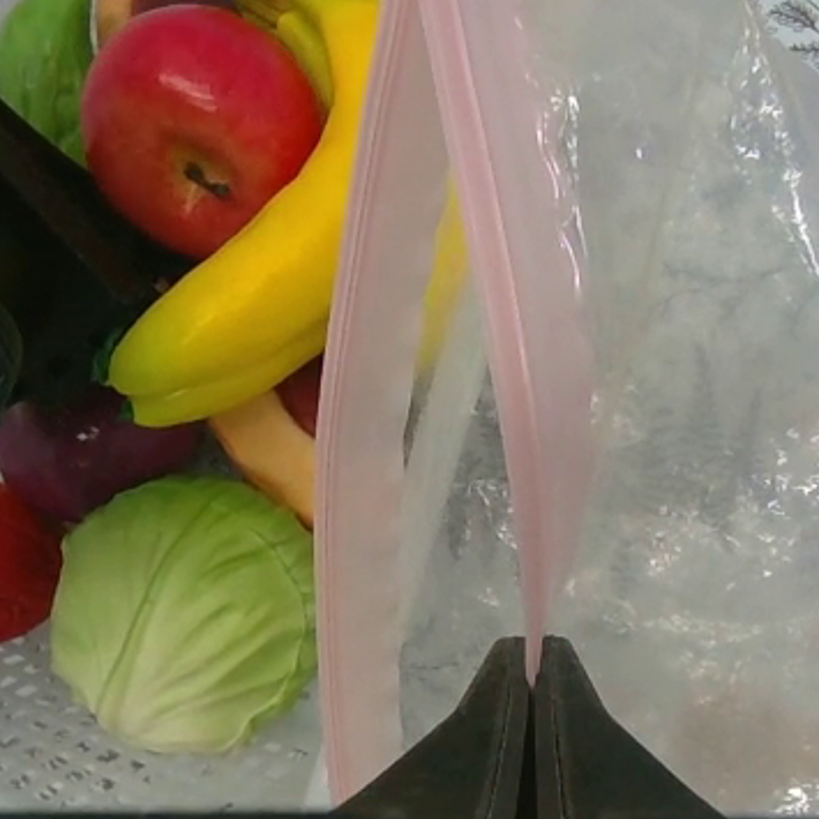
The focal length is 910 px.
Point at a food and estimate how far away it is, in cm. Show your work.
Location: (201, 114)
Endpoints: (111, 201), (273, 40)
Size in pixels = √((273 − 111)² + (201 − 40)²) = 228 px
True size ≈ 7.1 cm
Depth = focal length × true size / size in pixels = 910 × 7.1 / 228 = 28.3 cm
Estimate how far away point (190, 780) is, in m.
0.328
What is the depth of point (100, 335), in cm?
27.6
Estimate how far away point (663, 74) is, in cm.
33.5
